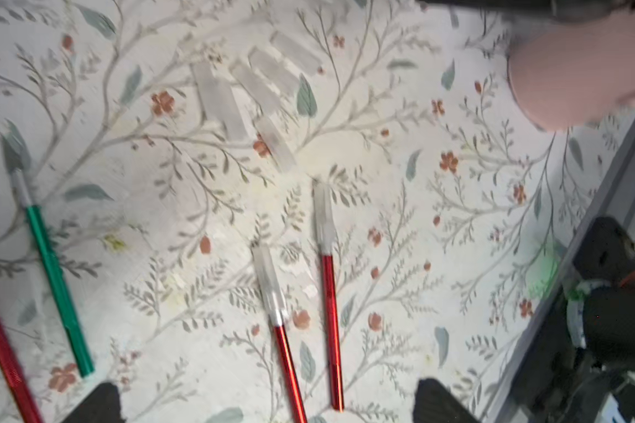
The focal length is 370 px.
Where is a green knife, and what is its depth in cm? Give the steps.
Location: (12, 145)
Opposite edges: (7, 135), (84, 376)
Size in the image = sqrt((84 - 7)**2 + (376 - 135)**2) = 253 px
True size ~ 13.6 cm
Distance = focal length * true size / size in the image = 370 * 13.6 / 253 = 19.9 cm
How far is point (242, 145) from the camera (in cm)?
26.2
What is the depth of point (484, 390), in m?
0.282
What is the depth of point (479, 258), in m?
0.306
